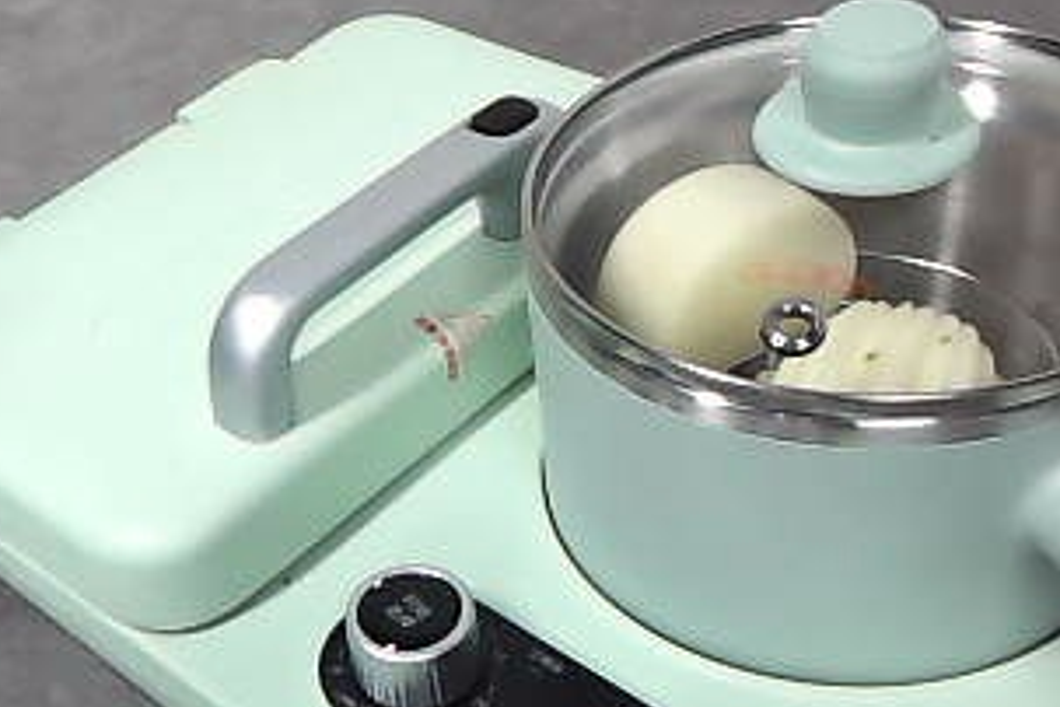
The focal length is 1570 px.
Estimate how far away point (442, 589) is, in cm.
39.7
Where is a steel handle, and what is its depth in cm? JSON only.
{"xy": [477, 155], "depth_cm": 44.6}
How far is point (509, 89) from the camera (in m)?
0.533
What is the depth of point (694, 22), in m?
0.721
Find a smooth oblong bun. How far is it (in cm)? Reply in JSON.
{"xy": [725, 243], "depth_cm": 40.2}
